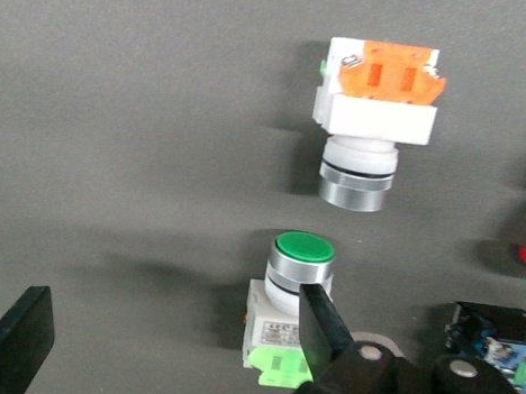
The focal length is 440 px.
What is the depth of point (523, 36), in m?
0.173
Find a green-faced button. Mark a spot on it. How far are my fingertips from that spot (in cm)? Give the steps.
Where the fingertips would meet: at (177, 315), depth: about 16.4 cm
Green-faced button: at (299, 246), depth: about 18.1 cm
Forward = object depth - fingertip depth = 18.1 - 16.4 = 1.7 cm
Right of the fingertips: about 5.0 cm
Down from the fingertips: about -2.2 cm
Distance = sqrt(forward^2 + right^2 + down^2) = sqrt(1.7^2 + 5.0^2 + (-2.2)^2) = 5.7 cm
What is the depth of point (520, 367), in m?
0.180
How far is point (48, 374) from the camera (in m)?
0.224
